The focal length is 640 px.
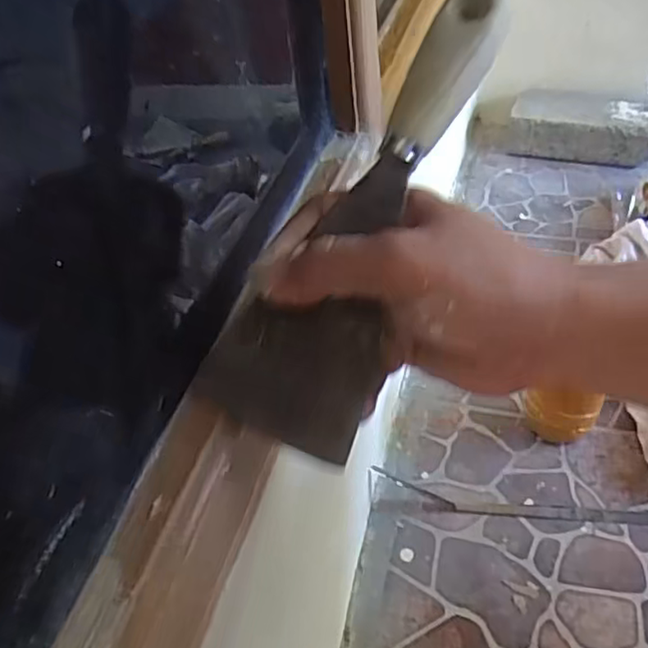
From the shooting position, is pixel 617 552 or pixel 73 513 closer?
pixel 73 513

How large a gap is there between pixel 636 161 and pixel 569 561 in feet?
2.095

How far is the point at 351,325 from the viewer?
238mm

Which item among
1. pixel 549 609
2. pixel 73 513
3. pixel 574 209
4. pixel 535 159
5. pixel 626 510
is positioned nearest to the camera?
pixel 73 513

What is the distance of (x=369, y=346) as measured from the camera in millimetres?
238

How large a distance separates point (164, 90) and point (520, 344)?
1.106 metres

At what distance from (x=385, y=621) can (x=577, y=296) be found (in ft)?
1.213

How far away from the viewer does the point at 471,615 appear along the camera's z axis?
1.640 ft

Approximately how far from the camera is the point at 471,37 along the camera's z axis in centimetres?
25.8

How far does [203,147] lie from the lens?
110.7 cm

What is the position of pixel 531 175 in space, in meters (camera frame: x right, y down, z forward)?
(0.306, -0.219, 0.940)

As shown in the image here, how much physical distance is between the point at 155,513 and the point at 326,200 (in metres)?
0.139

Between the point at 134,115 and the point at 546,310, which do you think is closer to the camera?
the point at 546,310

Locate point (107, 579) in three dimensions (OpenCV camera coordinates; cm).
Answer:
(-6.9, 8.1, 20.5)

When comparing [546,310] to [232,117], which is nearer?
[546,310]

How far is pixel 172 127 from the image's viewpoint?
1124 mm

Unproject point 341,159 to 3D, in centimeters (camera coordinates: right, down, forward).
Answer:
(1.1, -9.9, 38.2)

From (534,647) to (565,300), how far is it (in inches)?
14.35

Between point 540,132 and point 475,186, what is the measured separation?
0.139m

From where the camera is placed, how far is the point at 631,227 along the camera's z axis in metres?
0.759

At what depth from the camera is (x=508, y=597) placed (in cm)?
50.7

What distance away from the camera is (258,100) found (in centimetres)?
116.5

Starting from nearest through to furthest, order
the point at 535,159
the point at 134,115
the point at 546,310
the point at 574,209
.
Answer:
1. the point at 546,310
2. the point at 574,209
3. the point at 535,159
4. the point at 134,115
